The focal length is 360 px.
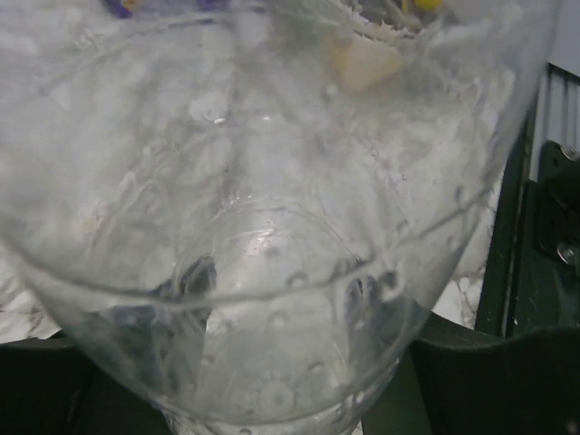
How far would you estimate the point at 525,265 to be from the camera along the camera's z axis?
1.217 ft

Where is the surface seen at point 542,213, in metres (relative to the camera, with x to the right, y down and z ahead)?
(0.289, -0.010, 0.406)

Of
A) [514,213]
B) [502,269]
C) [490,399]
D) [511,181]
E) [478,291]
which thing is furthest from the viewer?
[511,181]

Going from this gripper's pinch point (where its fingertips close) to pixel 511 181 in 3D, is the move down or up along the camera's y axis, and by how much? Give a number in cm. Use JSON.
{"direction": "up", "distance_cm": 6.9}

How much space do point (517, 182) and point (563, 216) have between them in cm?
6.3

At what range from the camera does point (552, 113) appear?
1.761ft

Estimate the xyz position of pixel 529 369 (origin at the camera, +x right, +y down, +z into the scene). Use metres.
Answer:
(0.025, 0.015, 0.037)

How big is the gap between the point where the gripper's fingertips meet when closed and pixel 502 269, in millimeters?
313

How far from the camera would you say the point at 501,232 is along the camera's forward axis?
39.0 cm

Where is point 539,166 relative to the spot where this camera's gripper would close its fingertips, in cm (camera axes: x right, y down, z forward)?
(33.3, -9.2, 31.5)

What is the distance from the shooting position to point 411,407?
65 mm

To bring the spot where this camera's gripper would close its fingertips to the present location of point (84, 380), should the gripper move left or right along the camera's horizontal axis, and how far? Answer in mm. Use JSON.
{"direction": "left", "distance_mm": 28}

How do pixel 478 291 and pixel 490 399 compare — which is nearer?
pixel 490 399

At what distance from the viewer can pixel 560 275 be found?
1.223ft

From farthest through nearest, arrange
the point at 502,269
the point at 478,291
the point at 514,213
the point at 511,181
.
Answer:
1. the point at 511,181
2. the point at 514,213
3. the point at 502,269
4. the point at 478,291

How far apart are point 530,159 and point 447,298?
27.4cm

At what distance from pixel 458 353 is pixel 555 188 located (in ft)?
1.56

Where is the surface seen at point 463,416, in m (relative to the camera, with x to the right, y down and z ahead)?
(0.025, 0.028, 0.051)

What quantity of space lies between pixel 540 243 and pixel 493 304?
0.337 feet

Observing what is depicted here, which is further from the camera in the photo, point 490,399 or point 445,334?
point 445,334

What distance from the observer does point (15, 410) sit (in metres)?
0.05

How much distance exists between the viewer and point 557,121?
52.8 cm

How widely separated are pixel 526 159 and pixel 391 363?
499mm

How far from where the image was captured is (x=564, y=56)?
0.58 metres

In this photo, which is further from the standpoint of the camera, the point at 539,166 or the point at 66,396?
the point at 539,166

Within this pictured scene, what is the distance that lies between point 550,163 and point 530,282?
0.648 ft

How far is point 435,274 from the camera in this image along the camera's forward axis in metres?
0.34
